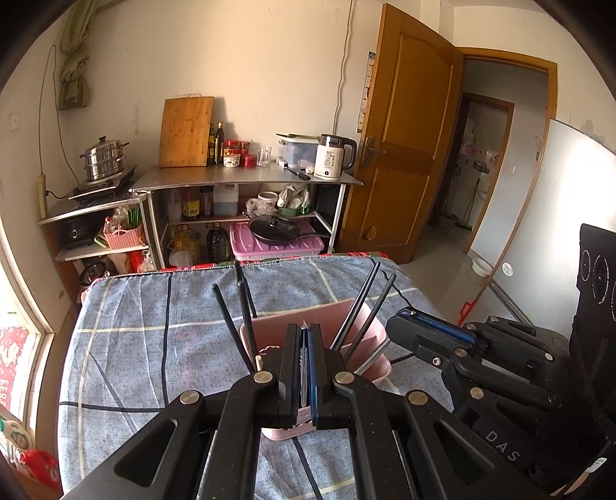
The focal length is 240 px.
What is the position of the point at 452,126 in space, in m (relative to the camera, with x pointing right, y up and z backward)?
(1.093, 1.064, -1.270)

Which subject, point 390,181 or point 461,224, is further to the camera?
point 461,224

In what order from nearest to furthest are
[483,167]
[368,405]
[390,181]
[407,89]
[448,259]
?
[368,405] → [407,89] → [390,181] → [448,259] → [483,167]

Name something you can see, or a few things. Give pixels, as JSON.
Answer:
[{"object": "pink utensil holder", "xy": [369, 338]}]

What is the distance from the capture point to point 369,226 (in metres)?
1.599

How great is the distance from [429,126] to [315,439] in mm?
1754

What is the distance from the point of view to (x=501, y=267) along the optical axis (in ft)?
2.422

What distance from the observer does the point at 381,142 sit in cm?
122.3

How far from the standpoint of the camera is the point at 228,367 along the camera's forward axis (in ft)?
1.045

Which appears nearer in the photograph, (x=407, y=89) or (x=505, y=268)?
(x=505, y=268)

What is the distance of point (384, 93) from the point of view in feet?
3.367

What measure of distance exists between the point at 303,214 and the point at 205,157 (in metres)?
0.740

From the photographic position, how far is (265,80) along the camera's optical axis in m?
1.093

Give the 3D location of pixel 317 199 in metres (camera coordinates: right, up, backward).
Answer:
(0.084, 0.482, -1.593)

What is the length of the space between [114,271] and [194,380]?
1.420m

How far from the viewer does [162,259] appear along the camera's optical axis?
1.121 meters

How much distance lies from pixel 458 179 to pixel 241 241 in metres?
3.194

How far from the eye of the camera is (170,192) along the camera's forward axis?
45.82 inches
